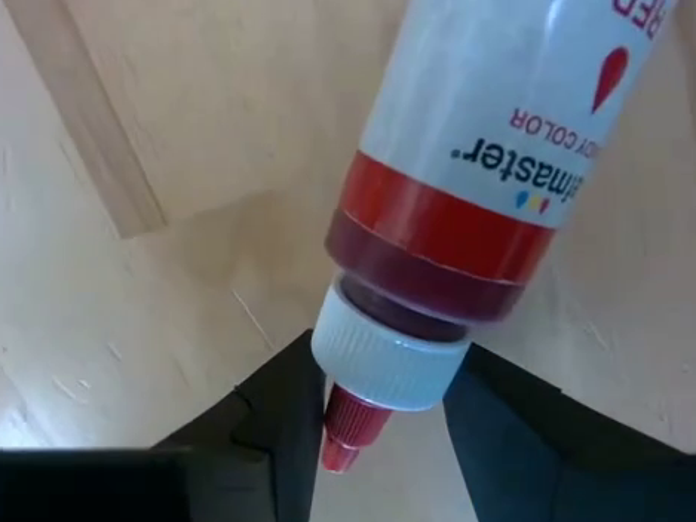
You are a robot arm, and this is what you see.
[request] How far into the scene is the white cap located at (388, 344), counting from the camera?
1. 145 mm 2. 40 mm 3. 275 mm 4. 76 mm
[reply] 4. 76 mm
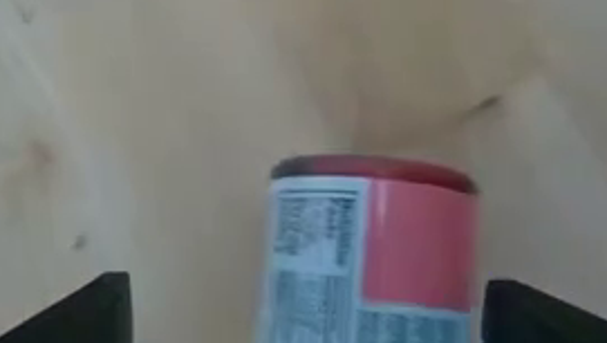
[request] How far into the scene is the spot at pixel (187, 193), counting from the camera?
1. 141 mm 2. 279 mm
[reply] 1. 141 mm
